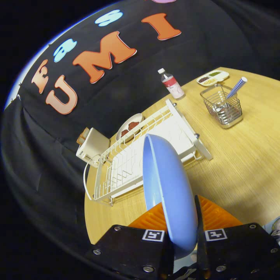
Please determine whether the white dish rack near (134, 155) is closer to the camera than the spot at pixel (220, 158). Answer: No.
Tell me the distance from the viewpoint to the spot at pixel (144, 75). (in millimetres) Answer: 661 mm.
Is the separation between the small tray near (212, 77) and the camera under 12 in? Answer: No.
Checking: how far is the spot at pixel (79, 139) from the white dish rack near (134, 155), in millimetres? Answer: 372 mm.
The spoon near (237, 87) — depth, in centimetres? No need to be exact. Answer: 16 cm.
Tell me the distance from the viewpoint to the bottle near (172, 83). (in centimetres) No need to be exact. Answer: 48 cm.
